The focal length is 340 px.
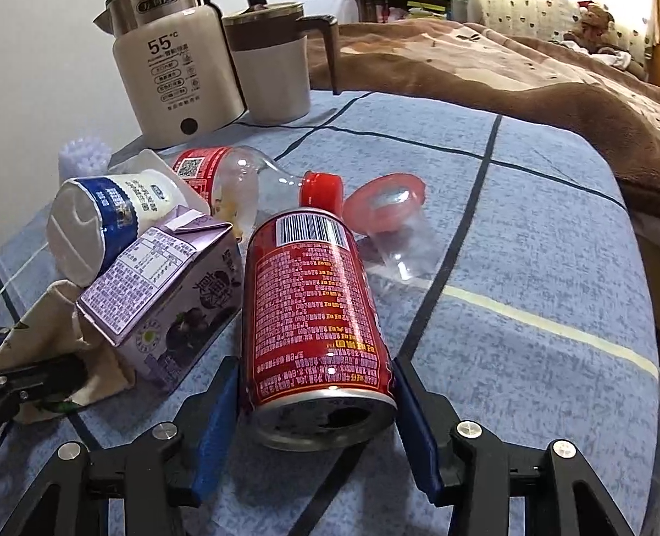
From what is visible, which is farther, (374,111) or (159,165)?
(374,111)

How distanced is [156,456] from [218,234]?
0.092m

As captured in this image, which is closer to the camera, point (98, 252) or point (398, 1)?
point (98, 252)

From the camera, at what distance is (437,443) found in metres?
0.070

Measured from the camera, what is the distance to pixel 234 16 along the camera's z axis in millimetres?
261

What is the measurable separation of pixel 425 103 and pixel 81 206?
1.148 feet

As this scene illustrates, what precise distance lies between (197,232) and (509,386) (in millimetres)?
145

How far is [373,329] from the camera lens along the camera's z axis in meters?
0.108

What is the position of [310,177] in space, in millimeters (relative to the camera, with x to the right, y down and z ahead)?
(-10, -47, 172)

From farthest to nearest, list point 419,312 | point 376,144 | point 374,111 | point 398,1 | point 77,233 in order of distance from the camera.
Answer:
point 398,1 → point 374,111 → point 376,144 → point 419,312 → point 77,233

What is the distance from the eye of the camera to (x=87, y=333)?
4.88 inches

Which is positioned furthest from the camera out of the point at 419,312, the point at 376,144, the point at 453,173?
the point at 376,144

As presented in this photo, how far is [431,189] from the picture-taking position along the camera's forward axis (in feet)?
0.727

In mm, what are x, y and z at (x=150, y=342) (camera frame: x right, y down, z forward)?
(-69, 28, 115)

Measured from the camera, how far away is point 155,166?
0.154 meters

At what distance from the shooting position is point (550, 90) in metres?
0.397

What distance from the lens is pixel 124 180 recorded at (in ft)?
0.435

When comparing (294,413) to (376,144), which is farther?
(376,144)

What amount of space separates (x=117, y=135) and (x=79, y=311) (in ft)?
4.189

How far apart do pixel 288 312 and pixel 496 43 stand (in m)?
1.522

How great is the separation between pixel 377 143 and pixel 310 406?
0.244m

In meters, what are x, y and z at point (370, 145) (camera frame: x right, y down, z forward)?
(0.035, -0.105, 0.276)

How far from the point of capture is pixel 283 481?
106 mm
